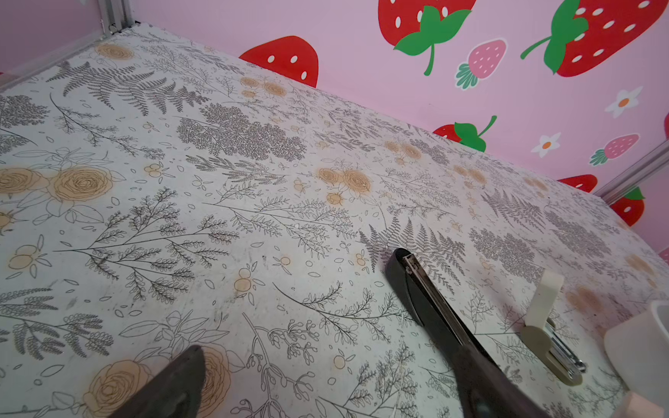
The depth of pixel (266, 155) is 0.32 metres.
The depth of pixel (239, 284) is 0.21 metres.
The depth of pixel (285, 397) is 0.17 metres.
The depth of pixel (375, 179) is 0.37 metres.
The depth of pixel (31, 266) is 0.16 metres.
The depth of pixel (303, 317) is 0.21 metres.
